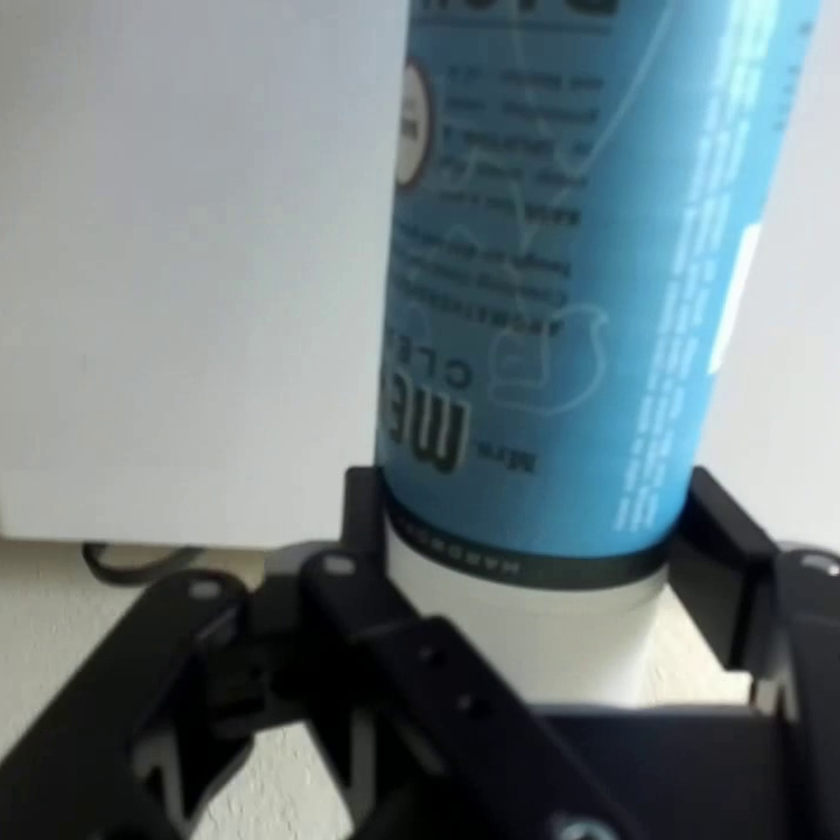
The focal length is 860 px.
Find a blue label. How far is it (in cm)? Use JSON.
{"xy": [593, 120], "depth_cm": 11.2}
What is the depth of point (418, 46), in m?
0.126
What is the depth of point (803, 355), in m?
0.290
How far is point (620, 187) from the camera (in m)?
0.115
